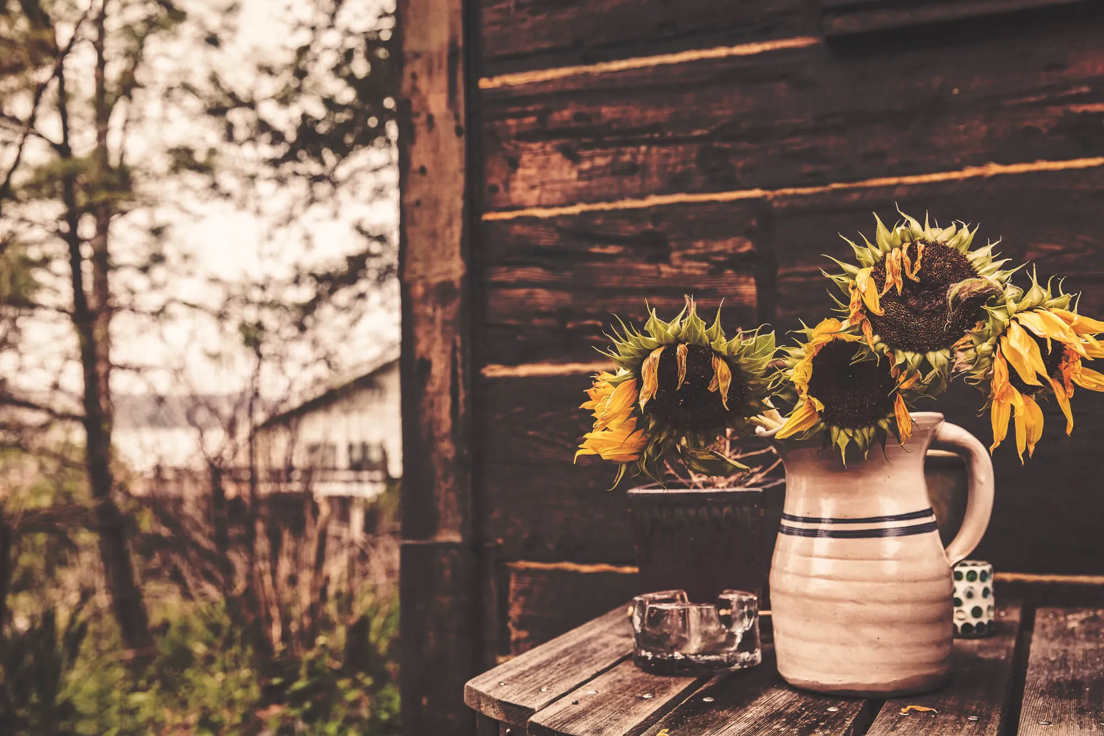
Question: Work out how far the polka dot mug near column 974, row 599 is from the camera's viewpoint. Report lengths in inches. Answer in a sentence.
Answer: In camera coordinates, the polka dot mug near column 974, row 599 has a depth of 51 in.

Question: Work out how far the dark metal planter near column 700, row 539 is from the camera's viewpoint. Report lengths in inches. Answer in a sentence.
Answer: In camera coordinates, the dark metal planter near column 700, row 539 has a depth of 51 in.

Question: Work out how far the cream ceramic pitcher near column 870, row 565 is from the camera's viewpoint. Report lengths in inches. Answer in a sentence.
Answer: In camera coordinates, the cream ceramic pitcher near column 870, row 565 has a depth of 43 in.

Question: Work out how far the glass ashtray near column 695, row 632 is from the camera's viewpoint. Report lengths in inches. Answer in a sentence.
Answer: In camera coordinates, the glass ashtray near column 695, row 632 has a depth of 47 in.

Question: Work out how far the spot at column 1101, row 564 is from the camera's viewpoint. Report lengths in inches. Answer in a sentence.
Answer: In camera coordinates, the spot at column 1101, row 564 has a depth of 58 in.

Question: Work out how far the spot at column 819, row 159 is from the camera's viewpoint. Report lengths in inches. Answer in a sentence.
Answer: In camera coordinates, the spot at column 819, row 159 has a depth of 63 in.

